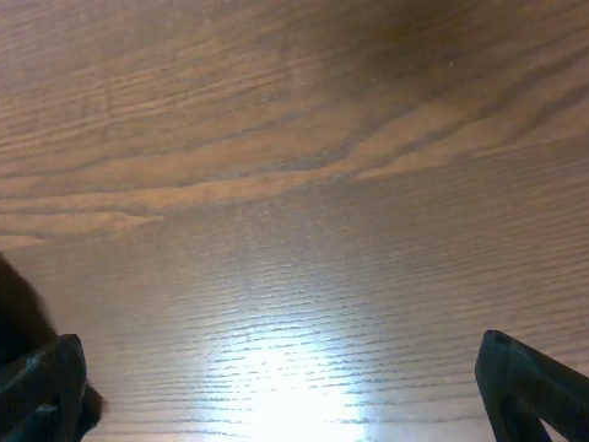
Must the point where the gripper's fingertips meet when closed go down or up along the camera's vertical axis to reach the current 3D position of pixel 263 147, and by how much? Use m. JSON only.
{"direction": "up", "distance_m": 0.085}

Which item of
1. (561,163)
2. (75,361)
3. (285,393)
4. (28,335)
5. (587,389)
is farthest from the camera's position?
(28,335)

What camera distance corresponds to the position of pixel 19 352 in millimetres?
305

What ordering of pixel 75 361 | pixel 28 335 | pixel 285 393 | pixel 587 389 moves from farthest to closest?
pixel 28 335
pixel 285 393
pixel 75 361
pixel 587 389

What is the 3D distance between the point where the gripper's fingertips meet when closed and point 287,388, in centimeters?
20.3

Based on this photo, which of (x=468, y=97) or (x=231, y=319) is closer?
(x=468, y=97)

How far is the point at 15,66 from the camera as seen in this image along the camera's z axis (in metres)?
0.312

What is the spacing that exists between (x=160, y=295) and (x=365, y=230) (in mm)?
158

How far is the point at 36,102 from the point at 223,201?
180mm

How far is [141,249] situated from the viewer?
0.973 ft

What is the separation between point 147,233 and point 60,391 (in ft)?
0.723

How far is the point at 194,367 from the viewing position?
0.292m

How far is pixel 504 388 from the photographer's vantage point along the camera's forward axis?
0.273 ft

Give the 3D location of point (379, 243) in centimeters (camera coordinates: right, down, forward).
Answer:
(5.6, 1.5, 26.6)

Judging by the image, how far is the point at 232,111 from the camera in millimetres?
281

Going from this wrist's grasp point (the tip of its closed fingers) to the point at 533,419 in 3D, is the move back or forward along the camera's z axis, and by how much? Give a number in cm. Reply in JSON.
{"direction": "back", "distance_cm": 1.8}

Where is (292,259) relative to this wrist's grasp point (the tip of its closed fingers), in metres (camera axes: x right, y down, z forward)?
(0.003, -0.008, 0.182)

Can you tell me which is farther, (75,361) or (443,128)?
(443,128)

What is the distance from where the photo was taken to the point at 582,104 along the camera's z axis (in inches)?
9.54

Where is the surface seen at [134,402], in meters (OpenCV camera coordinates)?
(-0.124, 0.140, 0.302)

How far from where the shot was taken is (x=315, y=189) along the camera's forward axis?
0.272 meters

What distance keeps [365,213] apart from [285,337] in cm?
10.2

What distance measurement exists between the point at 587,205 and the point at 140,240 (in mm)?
297

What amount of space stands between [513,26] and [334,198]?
15.2 cm

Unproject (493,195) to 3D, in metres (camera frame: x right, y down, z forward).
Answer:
(0.124, -0.016, 0.253)

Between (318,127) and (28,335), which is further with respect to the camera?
(28,335)

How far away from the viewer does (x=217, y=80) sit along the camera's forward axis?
28.2 centimetres
